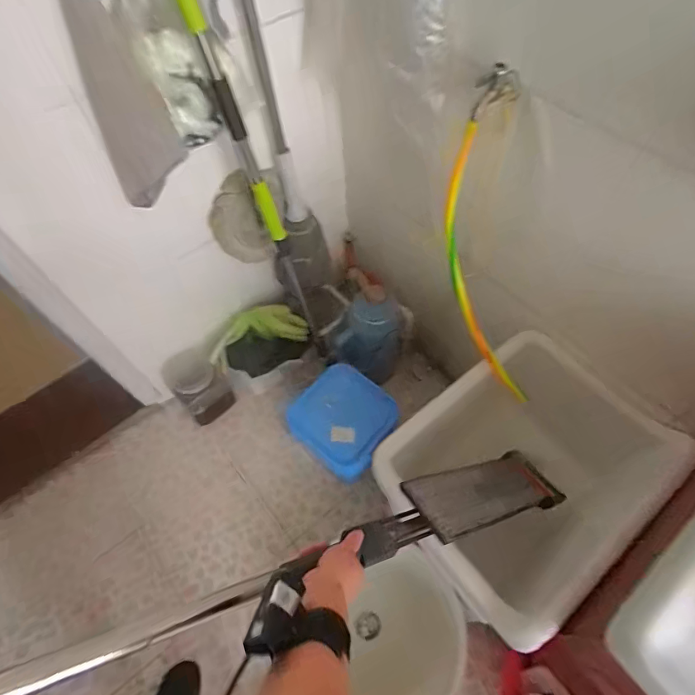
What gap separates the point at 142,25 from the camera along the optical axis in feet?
2.230

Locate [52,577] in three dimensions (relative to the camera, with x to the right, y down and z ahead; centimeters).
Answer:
(-80.2, 62.6, 119.2)

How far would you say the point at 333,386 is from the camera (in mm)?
1207

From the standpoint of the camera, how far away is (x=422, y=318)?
4.403ft

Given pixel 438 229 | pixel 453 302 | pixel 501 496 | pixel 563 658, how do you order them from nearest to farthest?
pixel 501 496
pixel 563 658
pixel 438 229
pixel 453 302

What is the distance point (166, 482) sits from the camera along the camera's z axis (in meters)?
1.304

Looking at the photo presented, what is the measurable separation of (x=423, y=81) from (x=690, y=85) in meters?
0.635

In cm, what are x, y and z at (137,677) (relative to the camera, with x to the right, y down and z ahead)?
(-50.5, 79.4, 105.7)

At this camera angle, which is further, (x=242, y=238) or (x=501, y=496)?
(x=242, y=238)

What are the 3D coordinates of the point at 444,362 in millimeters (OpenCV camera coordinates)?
(299, 47, 1356)

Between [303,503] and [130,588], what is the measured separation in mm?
497

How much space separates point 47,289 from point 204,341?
1.372 ft

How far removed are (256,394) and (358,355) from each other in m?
0.355

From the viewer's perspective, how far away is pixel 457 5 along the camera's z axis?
0.848m

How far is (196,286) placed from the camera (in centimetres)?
121.3

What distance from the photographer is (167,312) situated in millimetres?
1217

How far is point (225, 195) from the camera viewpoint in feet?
3.368

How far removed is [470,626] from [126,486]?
102.4cm

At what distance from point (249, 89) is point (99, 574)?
4.142 ft

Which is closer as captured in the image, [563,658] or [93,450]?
[563,658]

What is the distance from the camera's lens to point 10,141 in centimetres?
74.3

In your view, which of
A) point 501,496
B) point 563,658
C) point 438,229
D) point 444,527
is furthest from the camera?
point 438,229
